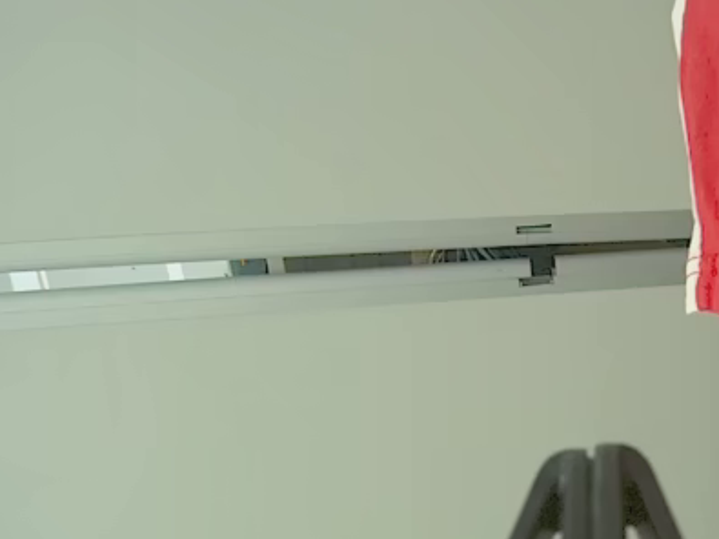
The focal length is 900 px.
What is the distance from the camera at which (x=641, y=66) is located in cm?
83.7

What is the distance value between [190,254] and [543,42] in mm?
394

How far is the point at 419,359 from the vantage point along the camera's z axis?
93.7 centimetres

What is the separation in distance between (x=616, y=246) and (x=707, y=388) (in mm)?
186

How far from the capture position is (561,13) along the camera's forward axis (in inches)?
33.00

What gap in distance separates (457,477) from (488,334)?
170mm

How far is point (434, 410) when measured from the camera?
949 mm

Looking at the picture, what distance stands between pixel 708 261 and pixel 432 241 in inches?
25.83

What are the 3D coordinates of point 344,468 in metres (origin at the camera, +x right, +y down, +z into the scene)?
(-0.016, 0.215, 0.980)

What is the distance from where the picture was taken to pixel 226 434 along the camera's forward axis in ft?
3.216

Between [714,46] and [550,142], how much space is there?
24.94 inches

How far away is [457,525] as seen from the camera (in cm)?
98.3

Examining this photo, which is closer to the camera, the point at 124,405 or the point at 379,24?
the point at 379,24

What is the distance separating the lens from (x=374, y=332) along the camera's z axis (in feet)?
3.069

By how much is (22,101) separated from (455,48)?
1.313 ft

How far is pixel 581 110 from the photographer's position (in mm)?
859

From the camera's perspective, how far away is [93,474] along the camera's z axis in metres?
1.006

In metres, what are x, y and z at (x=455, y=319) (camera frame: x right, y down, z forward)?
(0.098, 0.050, 0.921)

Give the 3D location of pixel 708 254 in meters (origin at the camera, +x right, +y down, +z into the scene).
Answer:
(0.104, -0.006, 0.261)
